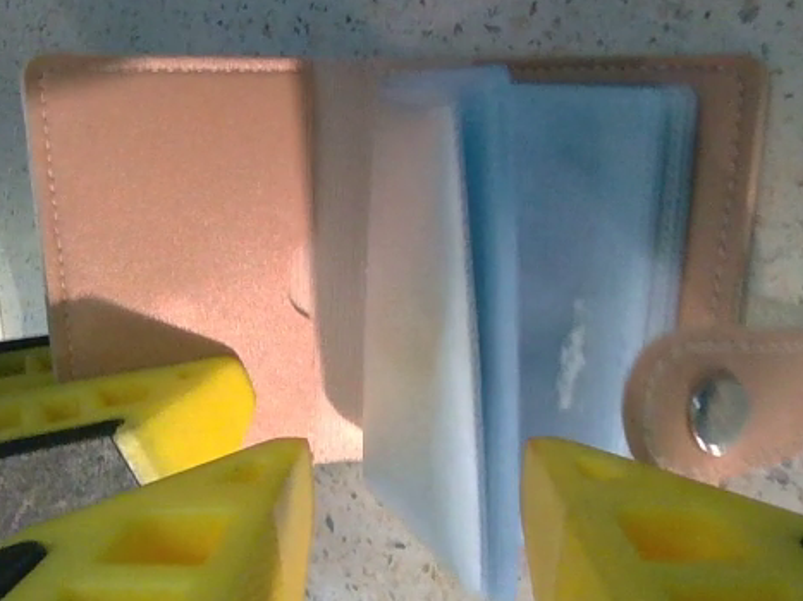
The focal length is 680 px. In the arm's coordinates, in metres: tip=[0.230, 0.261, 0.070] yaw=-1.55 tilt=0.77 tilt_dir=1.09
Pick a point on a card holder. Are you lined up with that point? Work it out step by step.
Card holder: at (183, 208)
Where the gripper would land if it went straight down: (512, 417)
Gap right in the image ≈ -0.075 m
Gap up in the image ≈ 0.032 m
Image right, in the arm's axes = (cos(yaw), sin(yaw)) = (cos(-1.55), sin(-1.55)) = (0.021, -1.000)
Image up, in the arm's axes = (-sin(yaw), cos(yaw)) = (1.000, 0.021)
Move = gap right × image right + gap up × image up = -0.075 × (0.021, -1.000) + 0.032 × (1.000, 0.021) = (0.030, 0.076) m
New position = tip + move = (0.230, 0.261) + (0.030, 0.076) = (0.260, 0.337) m
Distance to move = √(0.030² + 0.076²) = 0.082 m
Lined up (within 0.02 m)? 0.082 ≥ 0.02, so no
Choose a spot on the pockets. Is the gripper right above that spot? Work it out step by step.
Pockets: at (446, 320)
Where the gripper would land if it went straight down: (512, 417)
Gap right in the image ≈ -0.012 m
Gap up in the image ≈ 0.015 m
Image right, in the arm's axes = (cos(yaw), sin(yaw)) = (cos(-1.55), sin(-1.55)) = (0.021, -1.000)
Image up, in the arm's axes = (-sin(yaw), cos(yaw)) = (1.000, 0.021)
Move = gap right × image right + gap up × image up = -0.012 × (0.021, -1.000) + 0.015 × (1.000, 0.021) = (0.015, 0.012) m
New position = tip + move = (0.230, 0.261) + (0.015, 0.012) = (0.245, 0.273) m
Distance to move = √(0.015² + 0.012²) = 0.019 m
Lined up (within 0.02 m)? 0.019 < 0.02, so yes
